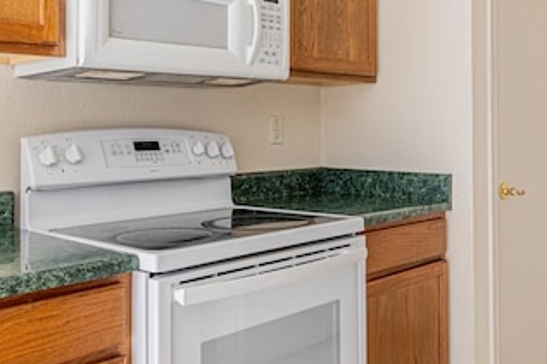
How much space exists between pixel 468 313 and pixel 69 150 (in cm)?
145

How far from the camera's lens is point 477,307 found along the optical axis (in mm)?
2457

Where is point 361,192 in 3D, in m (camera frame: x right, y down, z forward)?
(0.34, 0.04, 2.71)

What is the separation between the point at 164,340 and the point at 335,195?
1.36m

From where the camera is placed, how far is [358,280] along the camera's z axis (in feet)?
6.51

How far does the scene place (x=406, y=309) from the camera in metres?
2.29

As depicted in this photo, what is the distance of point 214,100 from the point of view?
2416 mm

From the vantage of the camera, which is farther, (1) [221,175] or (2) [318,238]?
(1) [221,175]

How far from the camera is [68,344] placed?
55.3 inches

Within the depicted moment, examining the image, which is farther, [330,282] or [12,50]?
[330,282]

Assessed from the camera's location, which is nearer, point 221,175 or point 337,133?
point 221,175

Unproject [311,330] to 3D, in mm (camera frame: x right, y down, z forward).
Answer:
(100, 385, 1861)

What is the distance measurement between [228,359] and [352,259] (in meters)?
0.47

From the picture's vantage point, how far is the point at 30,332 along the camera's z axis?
1340 millimetres

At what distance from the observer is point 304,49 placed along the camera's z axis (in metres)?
2.28

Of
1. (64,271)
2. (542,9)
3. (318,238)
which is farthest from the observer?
(542,9)

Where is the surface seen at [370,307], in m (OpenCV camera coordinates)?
(0.29, 0.38, 2.15)

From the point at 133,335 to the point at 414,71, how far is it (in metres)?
1.48

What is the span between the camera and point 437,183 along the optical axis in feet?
8.09

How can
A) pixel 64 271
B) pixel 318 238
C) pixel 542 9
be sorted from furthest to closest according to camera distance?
pixel 542 9
pixel 318 238
pixel 64 271

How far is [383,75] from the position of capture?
8.58 feet

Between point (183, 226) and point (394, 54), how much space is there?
1.14 meters

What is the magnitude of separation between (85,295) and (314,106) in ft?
5.31
